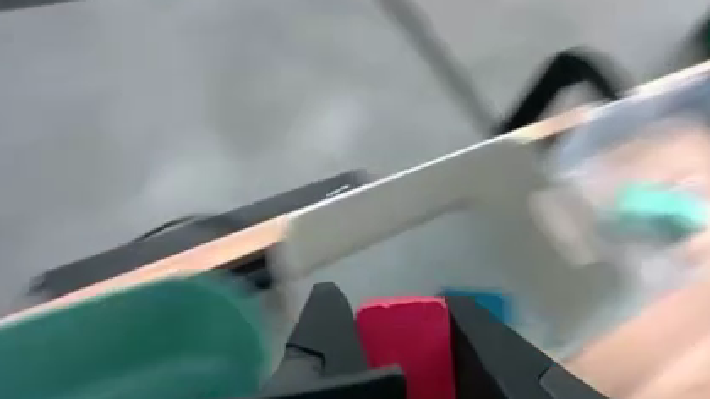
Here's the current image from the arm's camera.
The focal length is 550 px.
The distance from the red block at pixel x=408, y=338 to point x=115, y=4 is six feet.
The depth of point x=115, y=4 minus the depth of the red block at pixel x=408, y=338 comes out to five feet.
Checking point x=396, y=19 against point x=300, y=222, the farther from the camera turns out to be point x=396, y=19.
